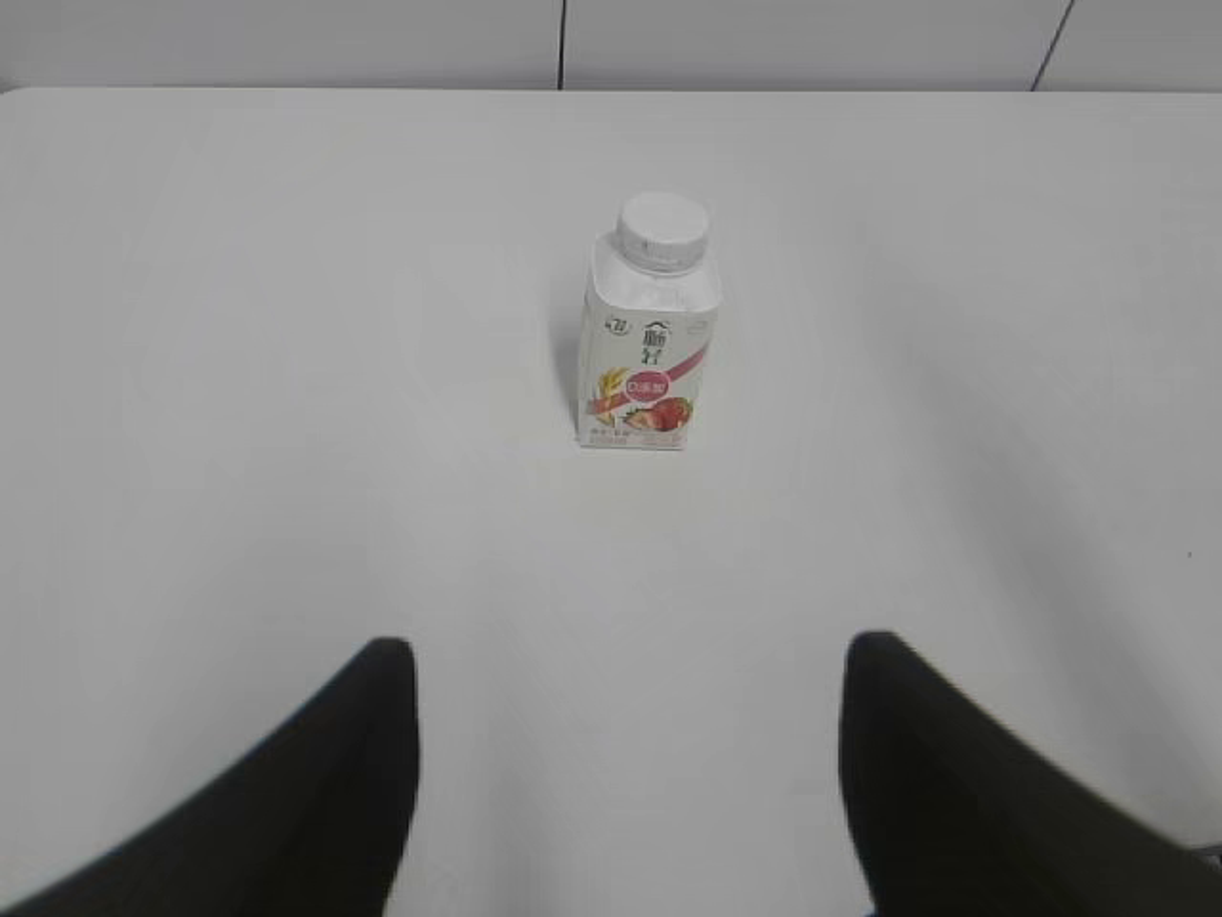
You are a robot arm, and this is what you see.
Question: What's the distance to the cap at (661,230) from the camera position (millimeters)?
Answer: 394 millimeters.

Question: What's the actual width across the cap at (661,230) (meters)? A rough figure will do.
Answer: 0.04 meters.

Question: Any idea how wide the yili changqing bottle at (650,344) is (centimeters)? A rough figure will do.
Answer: 6 centimeters.

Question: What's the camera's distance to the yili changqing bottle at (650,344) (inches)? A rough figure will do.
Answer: 16 inches.

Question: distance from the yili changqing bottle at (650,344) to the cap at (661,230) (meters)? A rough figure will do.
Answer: 0.05 meters.

